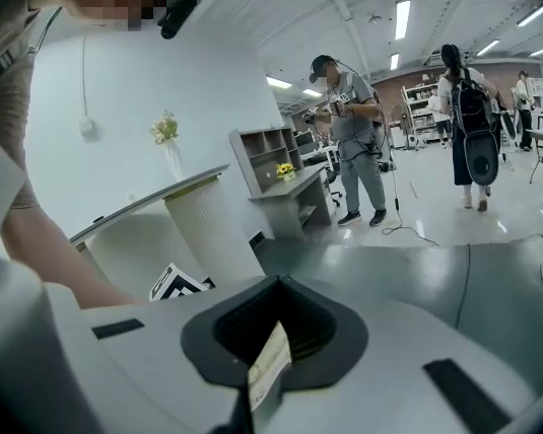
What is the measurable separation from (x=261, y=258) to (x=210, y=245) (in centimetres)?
63.6

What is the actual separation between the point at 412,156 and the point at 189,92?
182.13 inches

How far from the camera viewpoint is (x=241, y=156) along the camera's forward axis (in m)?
1.240

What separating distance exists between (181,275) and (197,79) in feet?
4.938

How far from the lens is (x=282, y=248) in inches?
49.22

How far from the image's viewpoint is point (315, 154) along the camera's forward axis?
3.581 metres

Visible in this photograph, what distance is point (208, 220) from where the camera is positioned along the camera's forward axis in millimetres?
636

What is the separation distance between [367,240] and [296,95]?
5084 mm

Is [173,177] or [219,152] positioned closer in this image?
[173,177]

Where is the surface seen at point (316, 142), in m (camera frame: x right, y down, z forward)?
(1.106, -1.841, 3.432)

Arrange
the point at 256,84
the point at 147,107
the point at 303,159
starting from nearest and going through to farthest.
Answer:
the point at 147,107, the point at 256,84, the point at 303,159

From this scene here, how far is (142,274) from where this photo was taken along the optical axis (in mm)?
771

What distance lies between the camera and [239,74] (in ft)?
4.015

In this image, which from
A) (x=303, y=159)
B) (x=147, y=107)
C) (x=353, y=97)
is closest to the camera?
(x=147, y=107)

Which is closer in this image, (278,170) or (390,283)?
(390,283)

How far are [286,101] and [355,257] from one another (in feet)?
17.312

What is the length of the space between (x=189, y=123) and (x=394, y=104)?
5902 millimetres

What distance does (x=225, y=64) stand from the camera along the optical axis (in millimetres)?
1093

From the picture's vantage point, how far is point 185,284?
19.8cm

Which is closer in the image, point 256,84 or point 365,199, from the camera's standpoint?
point 256,84

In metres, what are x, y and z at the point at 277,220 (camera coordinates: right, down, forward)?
(0.055, 0.033, 1.396)

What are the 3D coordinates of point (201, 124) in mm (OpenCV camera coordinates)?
(-557, -713, 1016)

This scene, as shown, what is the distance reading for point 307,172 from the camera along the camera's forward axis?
1.556 m
